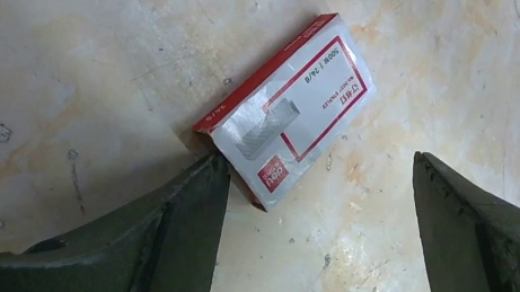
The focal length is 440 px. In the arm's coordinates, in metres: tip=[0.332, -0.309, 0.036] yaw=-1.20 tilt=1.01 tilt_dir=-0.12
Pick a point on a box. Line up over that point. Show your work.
Box: pixel (278, 123)
Spot straight below the gripper: (298, 160)
Gap right in the picture ≈ -0.009 m
Gap up in the picture ≈ 0.013 m
Picture right, in the arm's axes = (cos(yaw), sin(yaw)) = (cos(-1.20), sin(-1.20)) = (0.362, -0.932)
Picture up, in the arm's axes = (-sin(yaw), cos(yaw)) = (0.932, 0.362)
Move = gap right × picture right + gap up × picture up = -0.009 × (0.362, -0.932) + 0.013 × (0.932, 0.362) = (0.009, 0.013) m
New position = tip + move = (0.332, -0.309) + (0.009, 0.013) = (0.341, -0.296) m
Distance to move = √(0.009² + 0.013²) = 0.016 m
Lined up before moving (within 0.02 m)? 0.016 < 0.02, so yes
